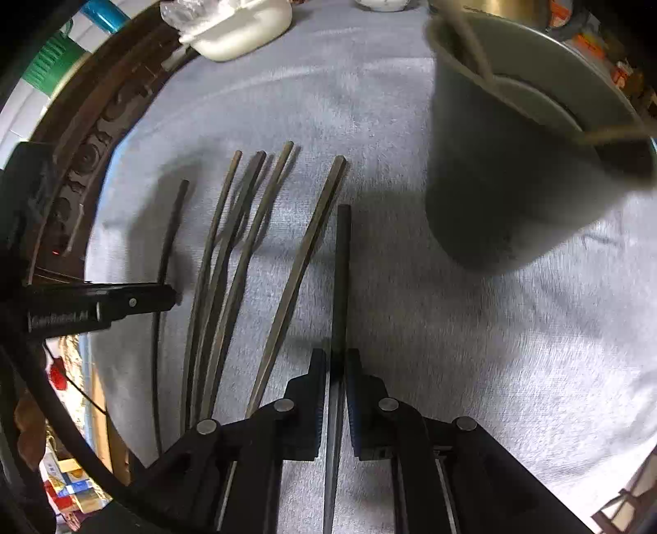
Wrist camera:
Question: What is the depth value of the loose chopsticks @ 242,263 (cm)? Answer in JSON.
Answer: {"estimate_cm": 14.9}

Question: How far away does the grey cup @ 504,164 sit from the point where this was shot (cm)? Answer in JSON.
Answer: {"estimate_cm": 4.4}

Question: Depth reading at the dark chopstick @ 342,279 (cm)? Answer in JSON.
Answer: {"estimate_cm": 13.2}

